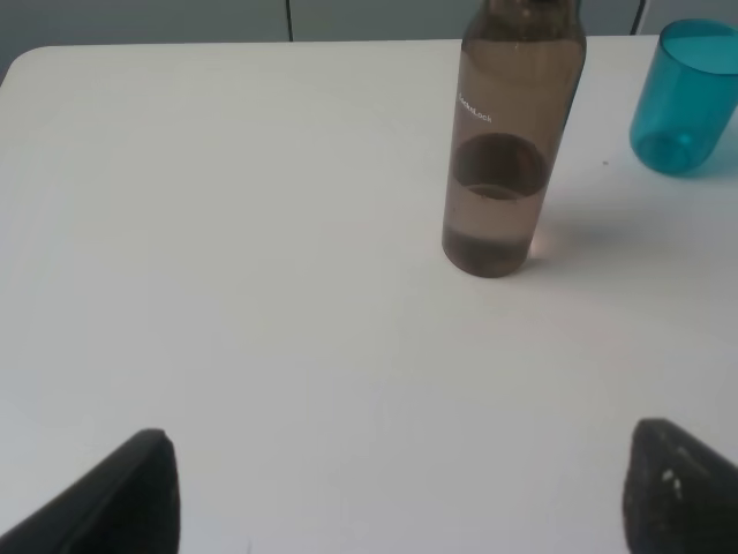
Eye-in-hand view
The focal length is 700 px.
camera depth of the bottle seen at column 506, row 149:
15 in
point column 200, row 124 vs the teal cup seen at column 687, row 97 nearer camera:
The teal cup seen at column 687, row 97
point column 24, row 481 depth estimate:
15 in
